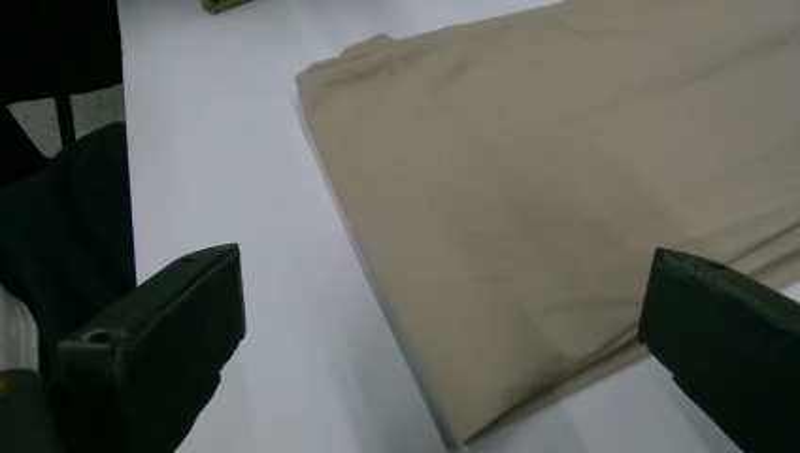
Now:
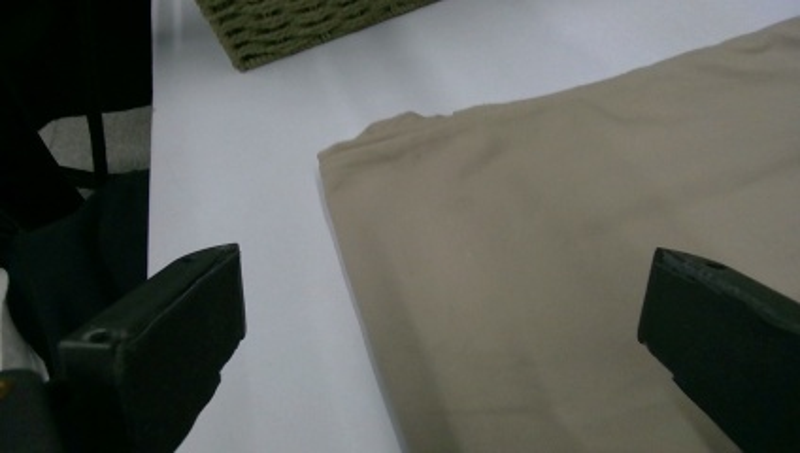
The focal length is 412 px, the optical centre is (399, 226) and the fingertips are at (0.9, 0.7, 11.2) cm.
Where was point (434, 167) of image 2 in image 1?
[408, 80]
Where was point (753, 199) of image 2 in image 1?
[701, 93]
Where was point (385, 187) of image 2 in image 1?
[363, 101]
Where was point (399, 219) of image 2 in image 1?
[377, 129]
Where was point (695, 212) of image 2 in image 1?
[650, 106]
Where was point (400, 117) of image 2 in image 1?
[373, 40]
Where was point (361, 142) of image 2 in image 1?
[338, 61]
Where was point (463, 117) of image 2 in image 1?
[434, 35]
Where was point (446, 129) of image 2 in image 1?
[418, 46]
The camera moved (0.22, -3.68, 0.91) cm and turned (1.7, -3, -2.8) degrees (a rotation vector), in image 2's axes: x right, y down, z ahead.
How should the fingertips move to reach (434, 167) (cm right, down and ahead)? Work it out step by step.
In image 1: (408, 80)
Lens distortion: small
Corrected for the turn = (408, 80) rotated by (-1.7, 3, 2.8) degrees = (436, 94)
Disparity in y = 94 - 167 = -73 px
Pixels from centre = 94 - 226 = -132 px
Depth = (focal length * move down - pixels from centre * move ahead) / disparity = (412 * (-3.68) - (-132) * 0.91) / (-73) = (-1516.16 - (-120.12)) / (-73) = -1396.04 / (-73) = 19.1 cm
Right of the camera = (x - centre x) * depth / focal length = (434 - 399) * 19.1 / 412 = 1.6 cm
Down from the camera = (y - centre y) * depth / focal length = (167 - 226) * 19.1 / 412 = -2.7 cm
From the fingertips = (right, down, depth) - fingertips = (1.6, -2.7, 19.1) - (0.9, 0.7, 11.2) = (0.7, -3.4, 7.9) cm
Between the fingers? no
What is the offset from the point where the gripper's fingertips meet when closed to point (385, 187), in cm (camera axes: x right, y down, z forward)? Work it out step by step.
In image 1: (363, 101)
Lens distortion: small
Corrected for the turn = (363, 101) rotated by (-1.7, 3, 2.8) degrees = (391, 113)
Disparity in y = 113 - 187 = -74 px
Pixels from centre = 113 - 226 = -113 px
Depth = (focal length * move down - pixels from centre * move ahead) / disparity = (412 * (-3.68) - (-113) * 0.91) / (-74) = (-1516.16 - (-102.83)) / (-74) = -1413.33 / (-74) = 19.1 cm
Right of the camera = (x - centre x) * depth / focal length = (385 - 399) * 19.1 / 412 = -0.6 cm
Down from the camera = (y - centre y) * depth / focal length = (187 - 226) * 19.1 / 412 = -1.8 cm
From the fingertips = (right, down, depth) - fingertips = (-0.6, -1.8, 19.1) - (0.9, 0.7, 11.2) = (-1.5, -2.5, 7.9) cm
Between the fingers? no
